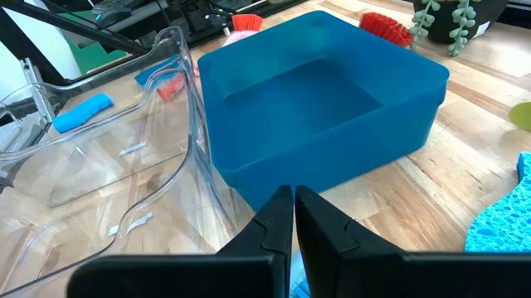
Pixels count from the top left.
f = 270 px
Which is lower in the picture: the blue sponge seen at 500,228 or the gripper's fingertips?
the blue sponge seen at 500,228
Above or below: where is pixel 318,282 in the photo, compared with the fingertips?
below
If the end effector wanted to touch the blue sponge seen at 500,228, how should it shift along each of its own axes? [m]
0.131 right, 0.047 down, 0.040 forward
